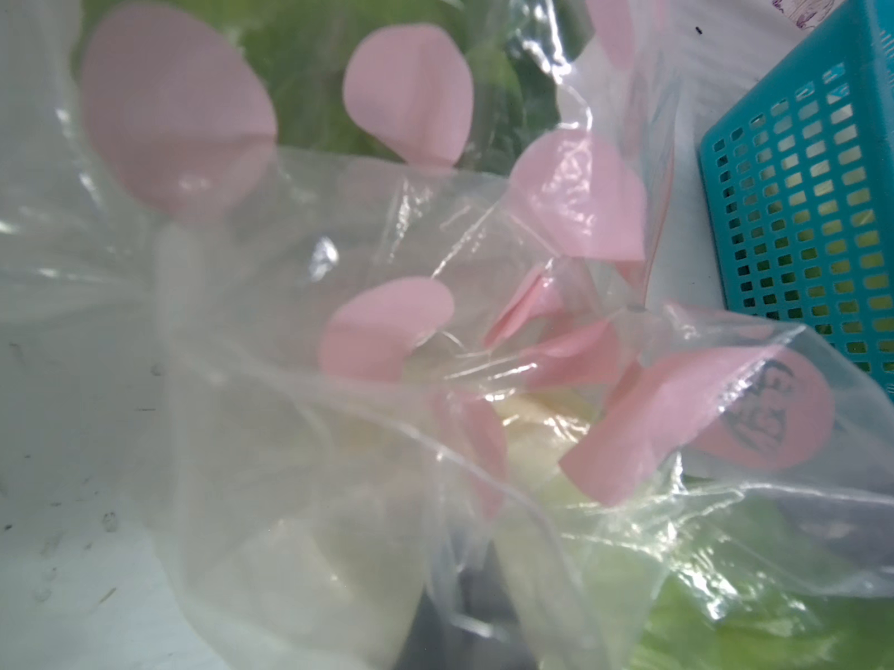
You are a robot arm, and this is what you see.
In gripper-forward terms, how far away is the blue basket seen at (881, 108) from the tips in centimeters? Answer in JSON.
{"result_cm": 13}
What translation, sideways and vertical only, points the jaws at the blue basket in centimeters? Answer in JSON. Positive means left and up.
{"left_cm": -19, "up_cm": 10}
